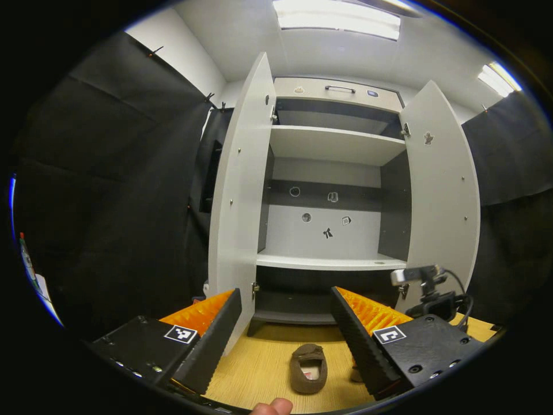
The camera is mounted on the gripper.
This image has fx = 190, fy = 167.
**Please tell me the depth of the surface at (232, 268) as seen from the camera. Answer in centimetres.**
30.5 centimetres

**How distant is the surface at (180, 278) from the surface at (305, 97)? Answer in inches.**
44.5 inches

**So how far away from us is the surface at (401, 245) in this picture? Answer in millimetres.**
507 millimetres

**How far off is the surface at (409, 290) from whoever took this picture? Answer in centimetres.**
38.2 centimetres

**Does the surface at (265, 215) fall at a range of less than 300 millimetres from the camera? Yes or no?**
No

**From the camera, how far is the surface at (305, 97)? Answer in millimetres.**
552 millimetres

